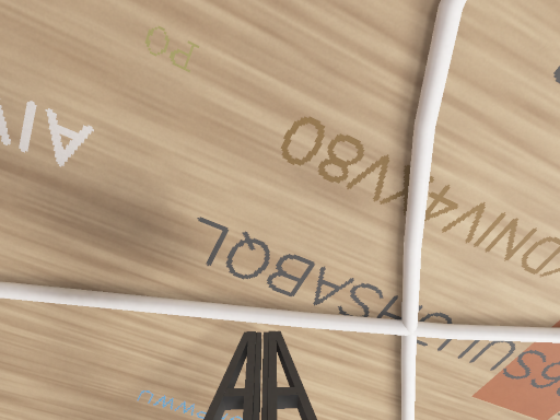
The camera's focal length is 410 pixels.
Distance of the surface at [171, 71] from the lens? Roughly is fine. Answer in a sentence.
Along the camera's viewing axis, the surface at [171, 71] is 12 cm out.
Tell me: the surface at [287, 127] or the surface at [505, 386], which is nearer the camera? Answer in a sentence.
Between the surface at [287, 127] and the surface at [505, 386], the lens is nearest to the surface at [287, 127].
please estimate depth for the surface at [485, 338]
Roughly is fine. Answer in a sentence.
The distance from the camera to the surface at [485, 338] is 17 cm.
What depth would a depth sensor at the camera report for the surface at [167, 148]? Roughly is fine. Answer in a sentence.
The z-distance from the camera to the surface at [167, 148] is 13 cm.
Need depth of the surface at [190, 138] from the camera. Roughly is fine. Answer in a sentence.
The surface at [190, 138] lies at roughly 13 cm from the camera.
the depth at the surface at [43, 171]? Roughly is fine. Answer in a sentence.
Along the camera's viewing axis, the surface at [43, 171] is 14 cm out.
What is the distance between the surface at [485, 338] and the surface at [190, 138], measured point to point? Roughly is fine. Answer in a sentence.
The distance separating the surface at [485, 338] and the surface at [190, 138] is roughly 15 cm.
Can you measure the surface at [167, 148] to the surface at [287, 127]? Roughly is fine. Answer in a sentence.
The distance from the surface at [167, 148] to the surface at [287, 127] is 4 cm.
